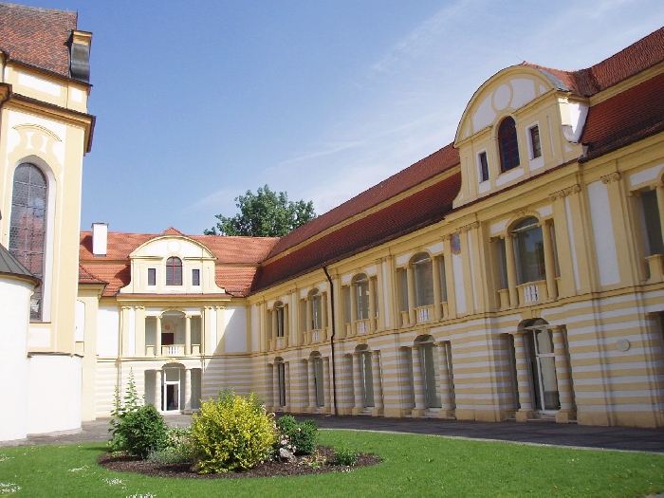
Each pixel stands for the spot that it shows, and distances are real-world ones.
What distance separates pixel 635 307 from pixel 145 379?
111 ft

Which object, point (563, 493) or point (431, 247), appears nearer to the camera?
point (563, 493)

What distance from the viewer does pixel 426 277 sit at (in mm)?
30641

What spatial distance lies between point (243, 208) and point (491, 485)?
60.0 m

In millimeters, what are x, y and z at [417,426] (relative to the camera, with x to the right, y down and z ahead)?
(3187, 6585, 25031)

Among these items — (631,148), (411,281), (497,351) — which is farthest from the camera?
(411,281)

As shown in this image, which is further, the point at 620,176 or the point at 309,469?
the point at 620,176

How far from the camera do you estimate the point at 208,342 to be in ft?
153

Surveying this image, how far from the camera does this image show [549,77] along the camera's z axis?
2398 centimetres

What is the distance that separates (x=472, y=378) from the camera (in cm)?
2648

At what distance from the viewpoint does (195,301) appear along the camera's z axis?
46750 mm

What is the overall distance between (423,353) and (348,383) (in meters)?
6.87

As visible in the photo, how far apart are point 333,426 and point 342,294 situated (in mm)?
10604

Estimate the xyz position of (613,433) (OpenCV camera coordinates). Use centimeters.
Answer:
(754, 496, 1808)

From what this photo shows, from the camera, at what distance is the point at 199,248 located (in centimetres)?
4784

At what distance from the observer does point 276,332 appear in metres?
44.8

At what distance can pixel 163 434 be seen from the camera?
16000mm

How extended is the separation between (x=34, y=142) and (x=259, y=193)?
41.4m

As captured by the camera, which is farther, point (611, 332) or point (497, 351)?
point (497, 351)

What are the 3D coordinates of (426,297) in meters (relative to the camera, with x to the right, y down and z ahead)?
(4.29, 2.20, 30.64)

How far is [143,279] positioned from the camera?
4619cm

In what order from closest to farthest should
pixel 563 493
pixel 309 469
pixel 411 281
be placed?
1. pixel 563 493
2. pixel 309 469
3. pixel 411 281

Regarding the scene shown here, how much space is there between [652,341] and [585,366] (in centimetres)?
237
